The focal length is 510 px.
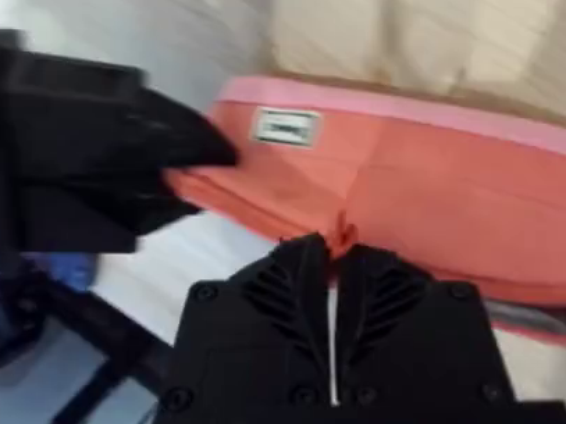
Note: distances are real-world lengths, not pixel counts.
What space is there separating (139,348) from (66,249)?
1.468m

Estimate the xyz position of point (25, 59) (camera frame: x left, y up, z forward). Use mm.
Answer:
(108, 65, 226)

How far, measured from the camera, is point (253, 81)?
0.955 feet

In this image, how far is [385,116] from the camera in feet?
0.825

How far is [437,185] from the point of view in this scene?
225 millimetres

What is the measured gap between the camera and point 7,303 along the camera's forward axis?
166.3 cm

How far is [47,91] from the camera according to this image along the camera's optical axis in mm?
210

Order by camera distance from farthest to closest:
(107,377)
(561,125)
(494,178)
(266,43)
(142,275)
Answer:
1. (107,377)
2. (142,275)
3. (266,43)
4. (561,125)
5. (494,178)

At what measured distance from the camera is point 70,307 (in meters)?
2.373

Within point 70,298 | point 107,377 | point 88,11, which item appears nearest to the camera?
point 88,11

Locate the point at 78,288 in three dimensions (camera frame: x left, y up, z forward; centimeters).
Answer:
(19.9, -7.5, 52.0)

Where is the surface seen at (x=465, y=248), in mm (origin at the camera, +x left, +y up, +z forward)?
(-78, -15, 211)

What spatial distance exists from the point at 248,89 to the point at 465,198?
5.40 inches

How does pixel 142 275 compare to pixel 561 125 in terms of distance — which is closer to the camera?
pixel 561 125

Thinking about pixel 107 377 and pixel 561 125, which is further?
pixel 107 377

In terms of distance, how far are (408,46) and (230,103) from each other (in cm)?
10.2

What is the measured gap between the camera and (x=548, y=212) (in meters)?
0.208

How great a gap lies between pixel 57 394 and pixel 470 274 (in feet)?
7.690

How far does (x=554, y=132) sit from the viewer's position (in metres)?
0.231

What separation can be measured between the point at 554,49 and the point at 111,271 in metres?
0.418

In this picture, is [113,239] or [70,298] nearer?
[113,239]

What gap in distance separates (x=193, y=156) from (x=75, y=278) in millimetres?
318

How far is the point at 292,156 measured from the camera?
0.850ft
